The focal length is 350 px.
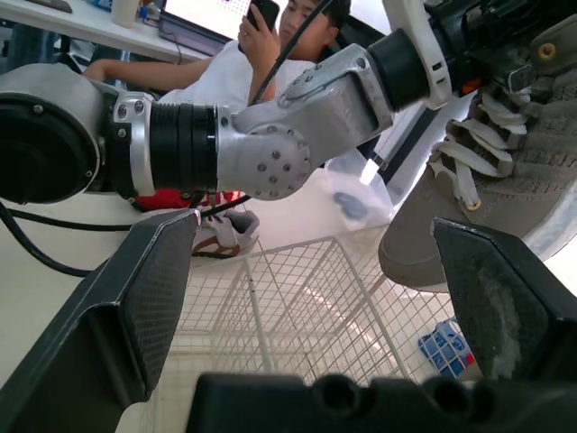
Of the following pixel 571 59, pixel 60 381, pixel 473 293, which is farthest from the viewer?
pixel 571 59

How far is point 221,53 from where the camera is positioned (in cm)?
106.9

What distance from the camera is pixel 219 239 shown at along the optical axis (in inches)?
16.81

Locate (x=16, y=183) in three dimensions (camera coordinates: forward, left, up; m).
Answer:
(0.186, 0.148, 0.016)

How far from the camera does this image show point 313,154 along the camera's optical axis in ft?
0.76

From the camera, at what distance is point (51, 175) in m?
0.19

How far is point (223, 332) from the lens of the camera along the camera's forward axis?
34.3 cm

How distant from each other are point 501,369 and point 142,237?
79 mm

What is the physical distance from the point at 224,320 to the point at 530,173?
274 millimetres

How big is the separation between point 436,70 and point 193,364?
32.5 cm

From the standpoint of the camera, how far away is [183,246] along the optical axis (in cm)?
9.1

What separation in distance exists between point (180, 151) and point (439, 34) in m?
0.17

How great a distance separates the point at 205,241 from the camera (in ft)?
1.38

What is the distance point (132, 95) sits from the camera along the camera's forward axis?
0.704ft

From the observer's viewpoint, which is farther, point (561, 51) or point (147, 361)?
point (561, 51)

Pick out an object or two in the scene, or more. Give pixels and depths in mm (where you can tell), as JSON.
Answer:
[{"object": "seated person", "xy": [270, 54]}, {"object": "small white-and-brown shoe", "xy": [222, 236], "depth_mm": 428}]

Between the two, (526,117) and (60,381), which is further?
(526,117)

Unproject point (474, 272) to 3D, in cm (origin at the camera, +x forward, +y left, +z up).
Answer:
(7.9, -4.3, -1.4)
